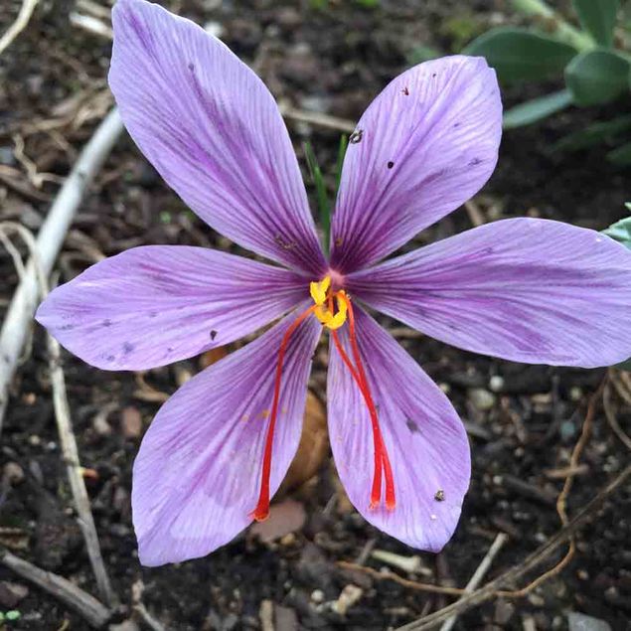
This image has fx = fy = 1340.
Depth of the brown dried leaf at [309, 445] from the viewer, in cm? 20.3 cm
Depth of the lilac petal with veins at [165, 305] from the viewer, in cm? 17.2 cm
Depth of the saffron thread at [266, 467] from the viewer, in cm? 17.1 cm
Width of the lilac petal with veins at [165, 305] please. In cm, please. 1.5 cm
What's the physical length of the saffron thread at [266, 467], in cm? 2.7 cm
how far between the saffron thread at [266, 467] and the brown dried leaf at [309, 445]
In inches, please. 1.3 in
